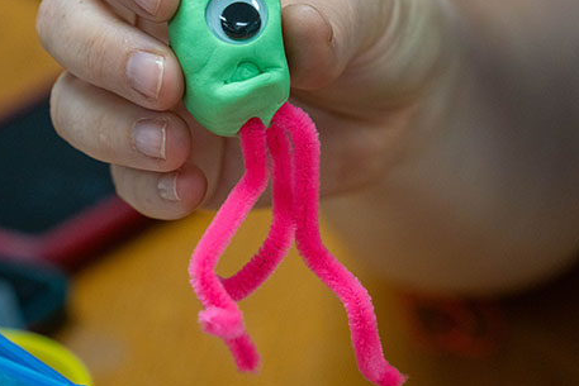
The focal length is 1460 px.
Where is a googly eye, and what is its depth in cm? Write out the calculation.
Position in the image: (236, 14)
Edges: (205, 15), (265, 13)
Span in pixels = √((265 - 205)² + (15 - 13)²) = 60 px
Real span ≈ 1.5 cm
Distance from the camera = focal length × real span / span in pixels = 1460 × 1.5 / 60 = 36.5 cm
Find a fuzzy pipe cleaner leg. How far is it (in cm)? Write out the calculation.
Position in the image: (219, 241)
Edges: (237, 365), (247, 122)
Span in pixels = √((247 - 237)² + (365 - 122)²) = 243 px
Real span ≈ 6.2 cm
Distance from the camera = focal length × real span / span in pixels = 1460 × 6.2 / 243 = 37.3 cm
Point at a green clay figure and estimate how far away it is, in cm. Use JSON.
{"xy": [231, 44], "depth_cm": 36.4}
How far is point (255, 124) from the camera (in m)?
0.38
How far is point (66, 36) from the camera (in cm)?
42.2
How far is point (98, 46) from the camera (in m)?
0.41
